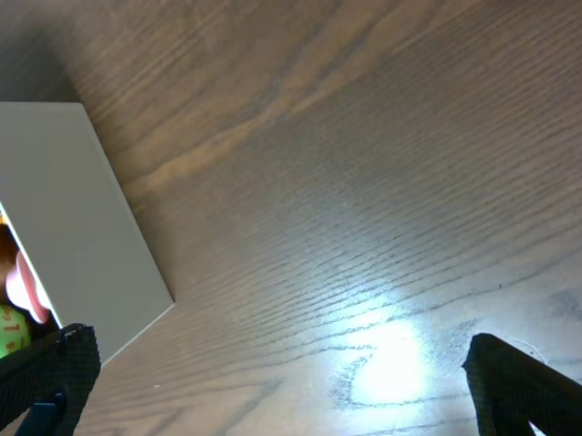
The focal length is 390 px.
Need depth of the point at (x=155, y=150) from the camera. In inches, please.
12.1 in
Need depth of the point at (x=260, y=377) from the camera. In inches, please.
13.1 in
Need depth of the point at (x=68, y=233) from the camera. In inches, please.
10.3 in
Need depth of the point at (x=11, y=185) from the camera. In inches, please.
9.3 in
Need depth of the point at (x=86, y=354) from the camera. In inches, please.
3.6 in
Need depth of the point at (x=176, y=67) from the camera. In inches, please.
11.2 in
